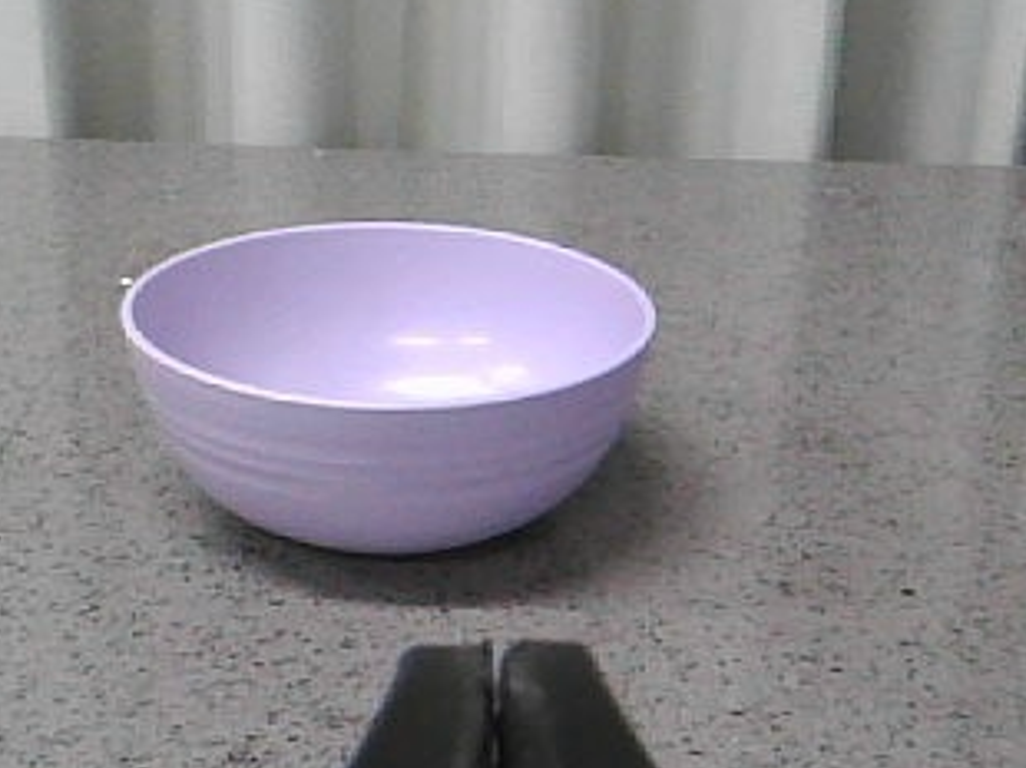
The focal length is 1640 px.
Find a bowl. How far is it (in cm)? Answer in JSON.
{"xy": [359, 332], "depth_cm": 46.9}
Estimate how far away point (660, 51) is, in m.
0.823
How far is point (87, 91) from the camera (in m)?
0.801
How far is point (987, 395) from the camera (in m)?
0.525
